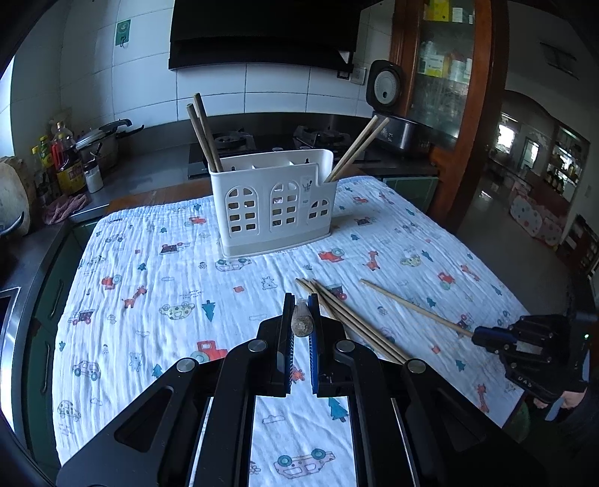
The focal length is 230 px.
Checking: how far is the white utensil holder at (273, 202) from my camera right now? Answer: approximately 12.7 inches
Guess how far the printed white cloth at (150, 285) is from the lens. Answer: approximately 11.5 inches
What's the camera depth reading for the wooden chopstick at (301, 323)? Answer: approximately 3.7 inches
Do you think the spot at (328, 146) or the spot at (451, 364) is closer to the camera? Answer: the spot at (451, 364)
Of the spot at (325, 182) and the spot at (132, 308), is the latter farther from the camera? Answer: no
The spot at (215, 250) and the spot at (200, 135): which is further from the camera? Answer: the spot at (215, 250)
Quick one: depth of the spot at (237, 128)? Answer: approximately 39.1 inches
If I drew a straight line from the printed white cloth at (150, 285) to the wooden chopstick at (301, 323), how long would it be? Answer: approximately 12.0 inches
